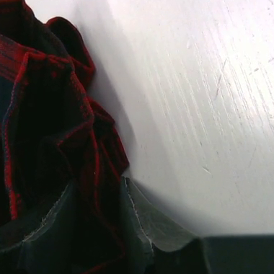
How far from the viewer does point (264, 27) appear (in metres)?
0.097

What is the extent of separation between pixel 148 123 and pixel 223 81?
43 mm

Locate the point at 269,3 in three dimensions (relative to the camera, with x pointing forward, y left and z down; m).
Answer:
(0.096, -0.042, -0.042)

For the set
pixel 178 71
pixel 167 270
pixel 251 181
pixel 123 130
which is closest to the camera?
pixel 167 270

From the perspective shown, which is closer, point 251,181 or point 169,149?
point 251,181

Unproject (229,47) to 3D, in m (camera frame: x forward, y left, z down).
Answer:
(0.107, -0.033, -0.032)

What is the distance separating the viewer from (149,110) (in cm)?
14.0

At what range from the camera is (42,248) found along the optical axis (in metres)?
0.073

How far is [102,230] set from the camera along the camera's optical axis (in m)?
0.133

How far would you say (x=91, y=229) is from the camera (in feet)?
0.442

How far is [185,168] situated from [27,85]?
0.080 meters

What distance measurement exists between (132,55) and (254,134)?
79 millimetres

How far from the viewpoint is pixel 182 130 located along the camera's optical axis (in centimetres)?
12.4

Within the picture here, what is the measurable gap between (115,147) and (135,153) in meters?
0.013

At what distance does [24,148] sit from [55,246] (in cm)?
6.2

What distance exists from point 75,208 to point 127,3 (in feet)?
0.362

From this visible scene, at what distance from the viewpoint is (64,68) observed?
0.441 feet

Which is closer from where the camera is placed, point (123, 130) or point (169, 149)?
point (169, 149)

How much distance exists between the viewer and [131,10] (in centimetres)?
15.1

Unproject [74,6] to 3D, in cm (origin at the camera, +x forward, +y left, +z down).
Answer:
(20.4, 4.5, -9.3)

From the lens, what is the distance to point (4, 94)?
0.136 metres

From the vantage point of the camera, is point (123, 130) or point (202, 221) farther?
point (123, 130)

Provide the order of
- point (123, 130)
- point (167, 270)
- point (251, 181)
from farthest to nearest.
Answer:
point (123, 130), point (251, 181), point (167, 270)
